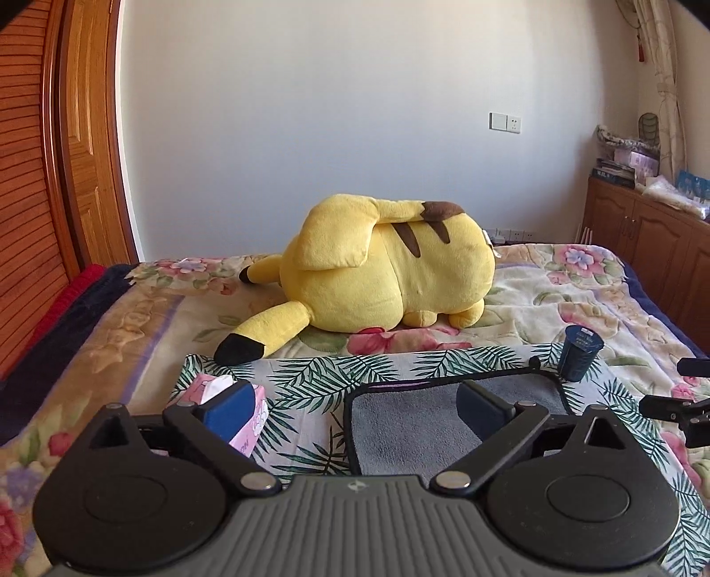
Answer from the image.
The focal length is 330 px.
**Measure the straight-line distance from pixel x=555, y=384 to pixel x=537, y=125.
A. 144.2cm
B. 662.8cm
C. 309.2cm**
A.

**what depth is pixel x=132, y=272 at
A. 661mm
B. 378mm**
A.

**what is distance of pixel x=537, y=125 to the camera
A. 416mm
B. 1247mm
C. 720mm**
B.

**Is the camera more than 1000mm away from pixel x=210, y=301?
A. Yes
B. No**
B.

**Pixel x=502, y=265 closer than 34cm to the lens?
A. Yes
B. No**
B.

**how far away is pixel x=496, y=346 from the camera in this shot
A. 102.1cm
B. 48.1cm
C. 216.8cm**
B.

